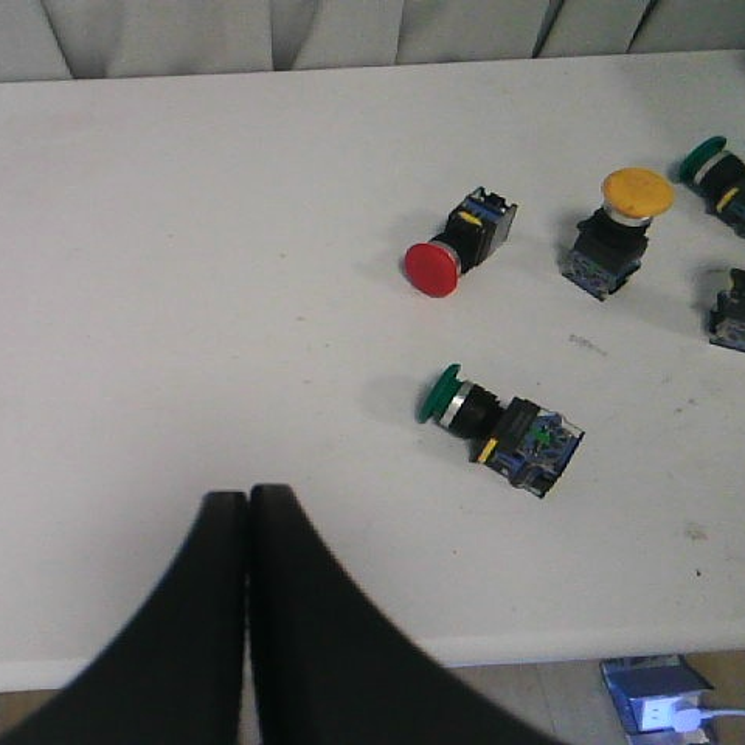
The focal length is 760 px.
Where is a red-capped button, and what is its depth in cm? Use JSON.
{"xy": [430, 263], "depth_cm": 48.1}
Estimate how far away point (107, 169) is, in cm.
57.5
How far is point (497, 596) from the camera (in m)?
0.380
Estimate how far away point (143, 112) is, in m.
0.618
